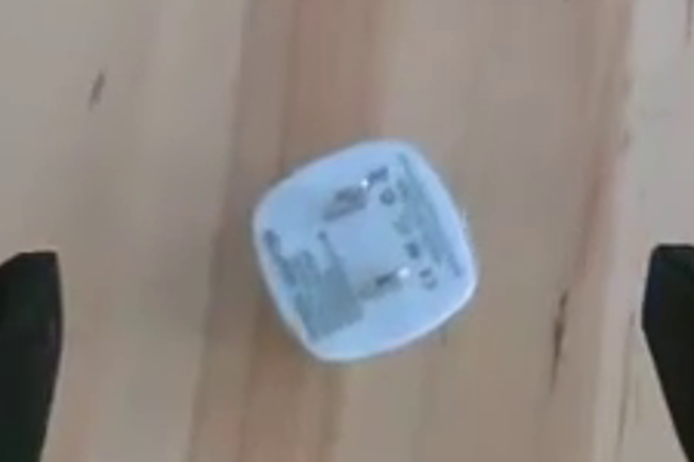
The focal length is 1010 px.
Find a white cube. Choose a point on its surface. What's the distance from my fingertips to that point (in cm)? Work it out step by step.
Where the fingertips would meet: at (387, 310), depth ≈ 10.9 cm
White cube: at (368, 247), depth ≈ 14.8 cm
Forward = object depth − fingertip depth = 14.8 − 10.9 = 3.9 cm
Right of the fingertips ≈ 0.1 cm
Down from the fingertips ≈ -0.3 cm
Straight-line distance = √(forward² + right² + down²) = √(3.9² + 0.1² + (-0.3)²) = 3.9 cm
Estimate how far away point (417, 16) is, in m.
0.189
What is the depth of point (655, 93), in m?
0.184
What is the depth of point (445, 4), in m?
0.189
